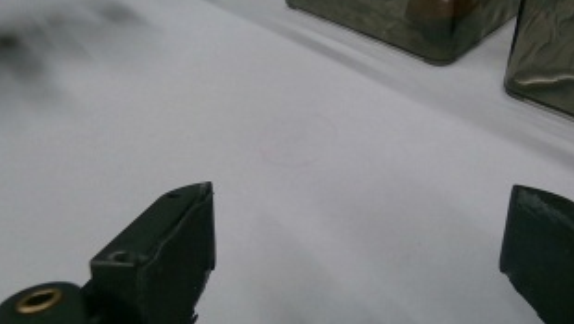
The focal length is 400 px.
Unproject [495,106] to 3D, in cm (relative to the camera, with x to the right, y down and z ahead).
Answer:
(10.1, -2.7, 18.9)

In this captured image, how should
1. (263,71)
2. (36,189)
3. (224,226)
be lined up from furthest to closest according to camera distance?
(263,71) > (36,189) > (224,226)

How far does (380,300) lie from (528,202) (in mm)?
67

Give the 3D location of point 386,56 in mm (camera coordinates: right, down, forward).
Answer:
(59, -63, 237)

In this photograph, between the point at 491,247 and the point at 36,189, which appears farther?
the point at 36,189

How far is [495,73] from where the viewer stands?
20.8 cm

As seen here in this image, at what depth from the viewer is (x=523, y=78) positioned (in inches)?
7.33

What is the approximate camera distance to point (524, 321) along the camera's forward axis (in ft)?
0.39

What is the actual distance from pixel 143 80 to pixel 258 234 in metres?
0.16

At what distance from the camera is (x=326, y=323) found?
0.433 feet

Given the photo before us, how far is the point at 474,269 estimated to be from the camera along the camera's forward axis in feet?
0.44

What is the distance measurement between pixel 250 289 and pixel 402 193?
72 millimetres

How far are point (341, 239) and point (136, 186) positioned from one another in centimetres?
10.5

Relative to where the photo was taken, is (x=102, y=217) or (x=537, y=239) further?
(x=102, y=217)

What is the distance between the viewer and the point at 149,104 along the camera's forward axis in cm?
24.9

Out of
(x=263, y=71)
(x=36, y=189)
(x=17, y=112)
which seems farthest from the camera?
(x=17, y=112)

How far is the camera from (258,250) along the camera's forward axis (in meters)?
0.16

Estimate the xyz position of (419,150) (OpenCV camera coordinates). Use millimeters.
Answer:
(60, -5, 179)

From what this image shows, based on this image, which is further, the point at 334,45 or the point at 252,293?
the point at 334,45

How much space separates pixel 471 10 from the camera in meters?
0.21

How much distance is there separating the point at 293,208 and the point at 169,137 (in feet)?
0.29

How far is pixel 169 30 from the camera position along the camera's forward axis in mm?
318

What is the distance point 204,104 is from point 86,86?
9.7cm
